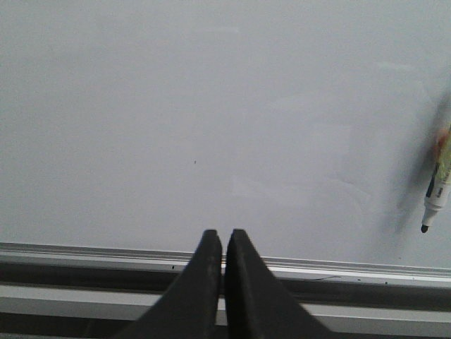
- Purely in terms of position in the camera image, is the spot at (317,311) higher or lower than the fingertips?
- Lower.
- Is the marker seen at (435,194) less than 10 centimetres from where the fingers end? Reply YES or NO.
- NO.
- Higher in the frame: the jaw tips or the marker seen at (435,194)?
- The marker seen at (435,194).
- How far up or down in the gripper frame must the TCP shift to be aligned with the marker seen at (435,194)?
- Down by 4.9 centimetres.
